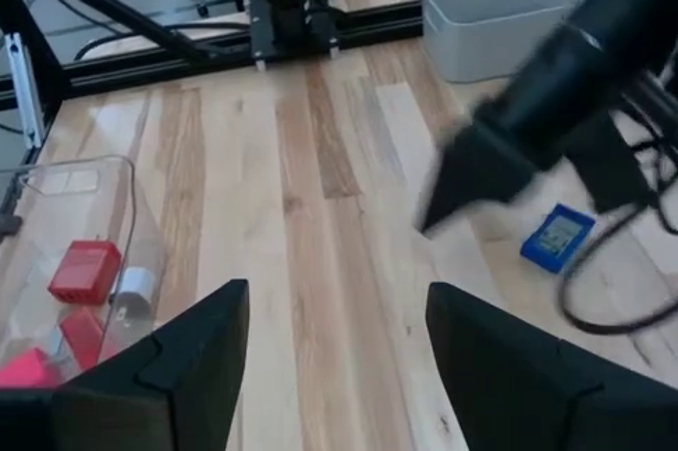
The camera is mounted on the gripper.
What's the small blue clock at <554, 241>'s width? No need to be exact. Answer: about 0.03 m
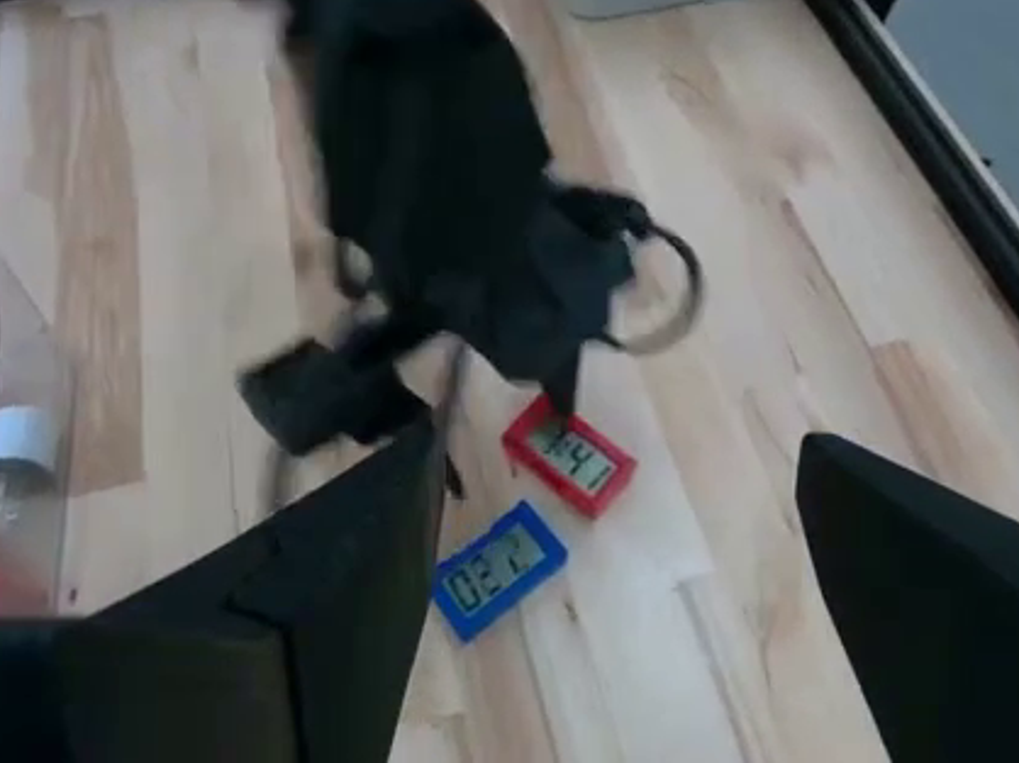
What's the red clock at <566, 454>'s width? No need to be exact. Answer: about 0.03 m
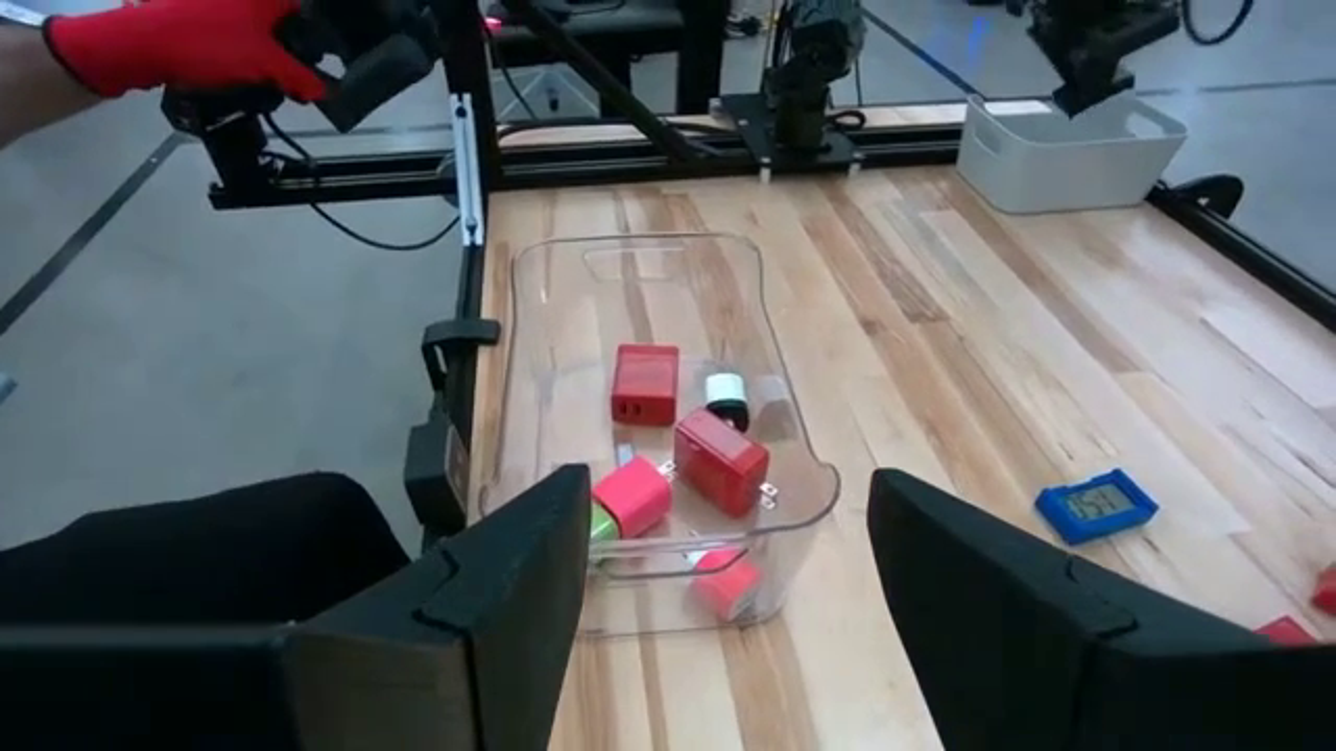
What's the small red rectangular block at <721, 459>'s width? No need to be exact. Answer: about 0.06 m
